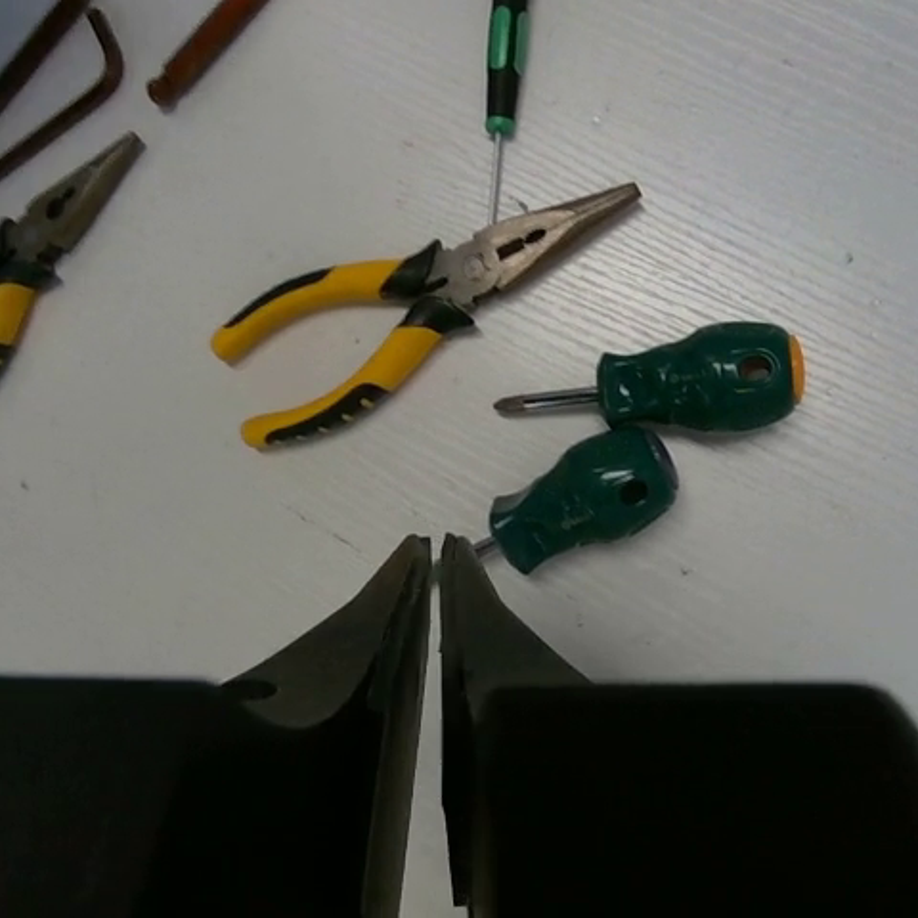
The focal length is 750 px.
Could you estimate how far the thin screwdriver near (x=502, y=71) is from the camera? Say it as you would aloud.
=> twenty-six centimetres
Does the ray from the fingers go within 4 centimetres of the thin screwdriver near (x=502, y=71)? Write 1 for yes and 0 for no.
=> 1
